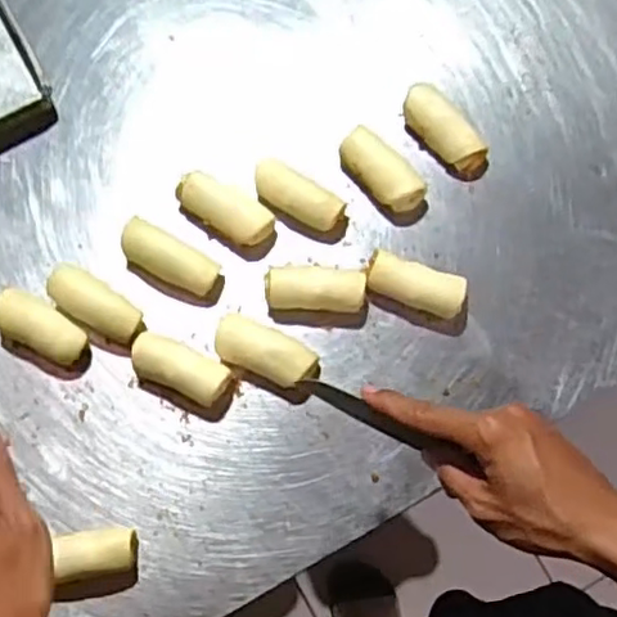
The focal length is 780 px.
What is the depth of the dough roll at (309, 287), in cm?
63.8
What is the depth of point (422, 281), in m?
0.623
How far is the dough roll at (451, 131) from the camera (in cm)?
67.3
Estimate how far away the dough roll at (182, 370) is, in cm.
62.5
